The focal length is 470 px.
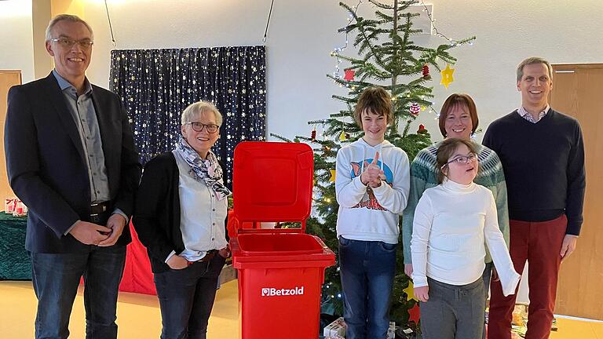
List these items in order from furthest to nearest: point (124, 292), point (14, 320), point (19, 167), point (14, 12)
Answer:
point (14, 12) > point (124, 292) > point (14, 320) > point (19, 167)

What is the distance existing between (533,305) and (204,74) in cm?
373

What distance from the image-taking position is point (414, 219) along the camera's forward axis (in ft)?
6.80

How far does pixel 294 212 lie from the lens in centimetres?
253

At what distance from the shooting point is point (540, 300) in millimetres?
2527

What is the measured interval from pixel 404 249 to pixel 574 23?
2797 mm

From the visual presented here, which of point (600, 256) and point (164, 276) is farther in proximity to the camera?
point (600, 256)

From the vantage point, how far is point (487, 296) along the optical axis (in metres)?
2.18

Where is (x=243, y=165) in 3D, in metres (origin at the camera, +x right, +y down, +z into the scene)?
(-0.30, -0.02, 2.44)

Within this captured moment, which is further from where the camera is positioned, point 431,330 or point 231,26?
point 231,26

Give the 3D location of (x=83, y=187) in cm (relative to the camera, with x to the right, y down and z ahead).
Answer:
(-89, 8, 192)

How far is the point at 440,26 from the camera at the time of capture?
4121 mm

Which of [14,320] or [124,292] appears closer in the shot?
[14,320]

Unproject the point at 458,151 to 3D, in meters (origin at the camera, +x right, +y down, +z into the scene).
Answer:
(0.68, -0.08, 2.04)

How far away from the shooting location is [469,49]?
4059 mm

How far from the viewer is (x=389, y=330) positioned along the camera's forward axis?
2816 millimetres

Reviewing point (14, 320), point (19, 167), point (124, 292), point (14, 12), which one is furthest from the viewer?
point (14, 12)

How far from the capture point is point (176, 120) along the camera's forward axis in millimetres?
5117

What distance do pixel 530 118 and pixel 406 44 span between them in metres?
0.98

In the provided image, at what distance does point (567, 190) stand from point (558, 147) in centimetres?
25

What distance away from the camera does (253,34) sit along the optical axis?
4840mm

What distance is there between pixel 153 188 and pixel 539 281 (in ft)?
6.61

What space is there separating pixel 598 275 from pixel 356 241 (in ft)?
9.13
